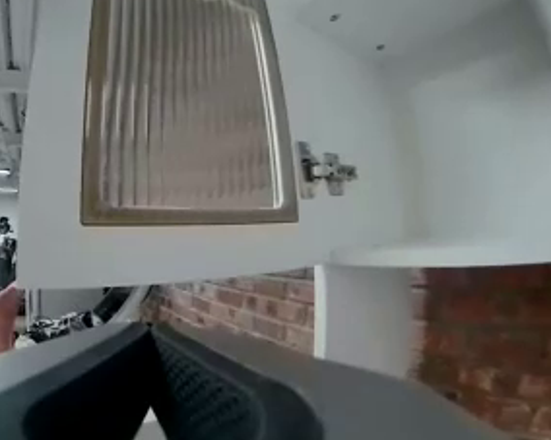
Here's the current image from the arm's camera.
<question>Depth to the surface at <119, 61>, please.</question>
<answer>7.9in</answer>
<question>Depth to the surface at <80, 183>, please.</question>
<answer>6.9in</answer>
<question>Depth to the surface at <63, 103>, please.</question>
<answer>6.6in</answer>
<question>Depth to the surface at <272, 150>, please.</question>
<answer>11.9in</answer>
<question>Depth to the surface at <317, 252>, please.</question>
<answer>13.1in</answer>
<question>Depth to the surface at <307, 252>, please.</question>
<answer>12.7in</answer>
